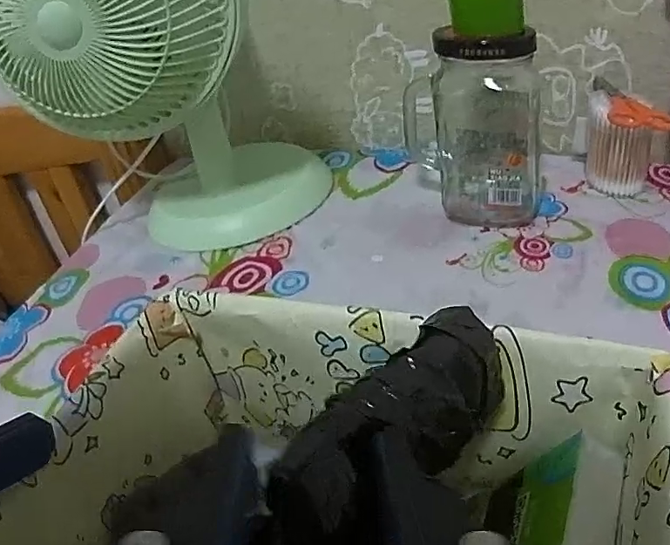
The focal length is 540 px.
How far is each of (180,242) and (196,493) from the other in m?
0.37

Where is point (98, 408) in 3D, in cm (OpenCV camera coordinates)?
(-8.5, 4.8, 17.4)

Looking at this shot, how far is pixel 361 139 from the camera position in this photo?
1.760 feet

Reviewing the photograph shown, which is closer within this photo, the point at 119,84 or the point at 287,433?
the point at 287,433

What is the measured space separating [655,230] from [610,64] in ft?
0.54

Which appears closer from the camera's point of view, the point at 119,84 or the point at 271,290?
the point at 119,84

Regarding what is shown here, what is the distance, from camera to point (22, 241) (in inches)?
30.15

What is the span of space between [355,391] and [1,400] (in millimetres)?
310

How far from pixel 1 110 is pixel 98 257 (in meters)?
0.36

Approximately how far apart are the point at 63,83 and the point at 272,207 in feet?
0.64

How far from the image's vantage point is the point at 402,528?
79 millimetres

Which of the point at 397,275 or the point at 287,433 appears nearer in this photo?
the point at 287,433

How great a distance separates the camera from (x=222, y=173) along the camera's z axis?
457mm

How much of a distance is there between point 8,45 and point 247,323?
303 mm

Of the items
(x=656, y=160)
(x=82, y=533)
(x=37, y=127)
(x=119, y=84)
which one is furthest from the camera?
(x=37, y=127)

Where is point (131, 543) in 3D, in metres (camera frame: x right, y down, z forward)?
(-0.031, 0.042, 0.072)

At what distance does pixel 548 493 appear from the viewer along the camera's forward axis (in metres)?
0.14

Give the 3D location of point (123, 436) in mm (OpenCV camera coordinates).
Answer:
(-79, 61, 184)

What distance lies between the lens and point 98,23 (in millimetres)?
280

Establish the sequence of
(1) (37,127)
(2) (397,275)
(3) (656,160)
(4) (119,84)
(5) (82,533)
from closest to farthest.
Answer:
(5) (82,533), (4) (119,84), (2) (397,275), (3) (656,160), (1) (37,127)

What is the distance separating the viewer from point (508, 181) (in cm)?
35.5

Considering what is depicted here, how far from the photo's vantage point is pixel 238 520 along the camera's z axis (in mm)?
84

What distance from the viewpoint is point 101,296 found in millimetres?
401
